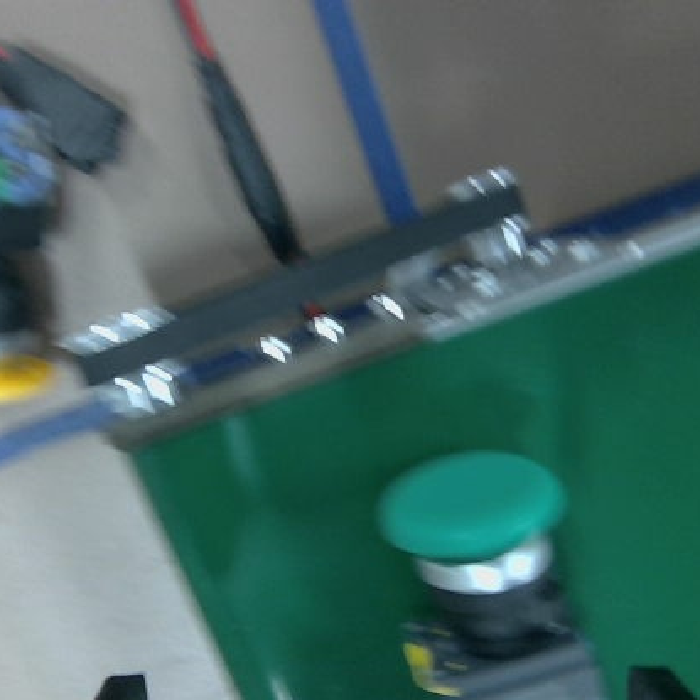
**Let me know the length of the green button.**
45mm

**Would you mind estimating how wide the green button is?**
25mm

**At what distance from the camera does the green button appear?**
184mm

